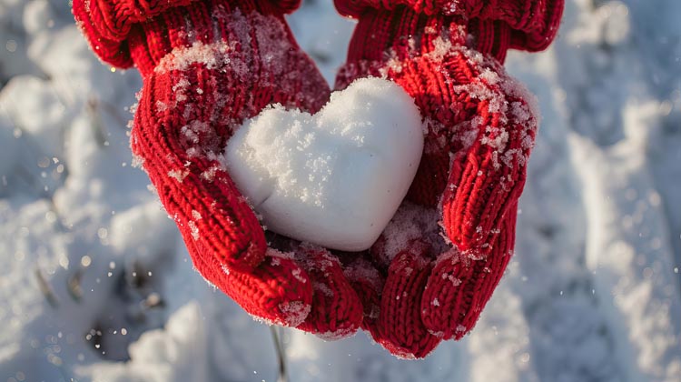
Measure the width of the heart-shaped snowball located at 330,164 from the image. (in centimeters) A rough figure will do. Just the number.
=> 10
